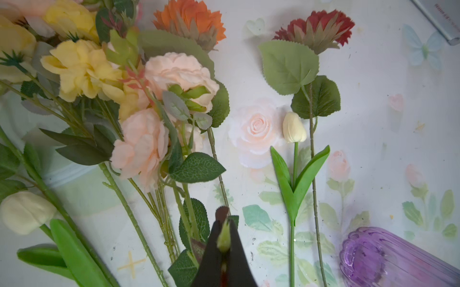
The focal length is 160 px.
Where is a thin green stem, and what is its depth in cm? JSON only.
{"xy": [296, 144], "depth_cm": 23.9}
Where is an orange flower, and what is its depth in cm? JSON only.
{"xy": [186, 17], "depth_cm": 17.1}
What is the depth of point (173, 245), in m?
0.211
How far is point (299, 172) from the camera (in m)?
0.258
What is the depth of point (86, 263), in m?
0.183
